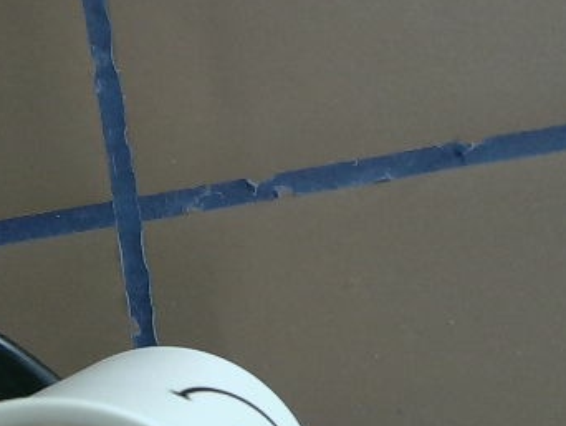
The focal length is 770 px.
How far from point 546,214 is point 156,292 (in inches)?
5.92

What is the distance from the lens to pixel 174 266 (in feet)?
0.967

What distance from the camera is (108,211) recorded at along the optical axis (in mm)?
297

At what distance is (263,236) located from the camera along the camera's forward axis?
0.968 ft

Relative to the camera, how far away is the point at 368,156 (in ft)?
0.974

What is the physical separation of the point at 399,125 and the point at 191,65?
0.278 ft

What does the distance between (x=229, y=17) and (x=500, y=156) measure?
0.118m

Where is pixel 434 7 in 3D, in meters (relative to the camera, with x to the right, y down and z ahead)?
(0.059, -0.080, 0.302)

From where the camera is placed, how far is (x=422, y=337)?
29.0 centimetres

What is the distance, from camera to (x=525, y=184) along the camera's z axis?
294mm

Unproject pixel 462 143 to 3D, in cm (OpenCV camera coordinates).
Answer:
(6.8, -2.7, 29.6)

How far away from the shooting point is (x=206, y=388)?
187 mm

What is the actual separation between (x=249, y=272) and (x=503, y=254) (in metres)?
0.096

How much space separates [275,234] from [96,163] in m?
0.076

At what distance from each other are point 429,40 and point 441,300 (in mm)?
100

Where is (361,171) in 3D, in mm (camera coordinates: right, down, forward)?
(30, -16, 296)

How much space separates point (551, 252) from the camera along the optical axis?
0.292 meters

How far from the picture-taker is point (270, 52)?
302 mm
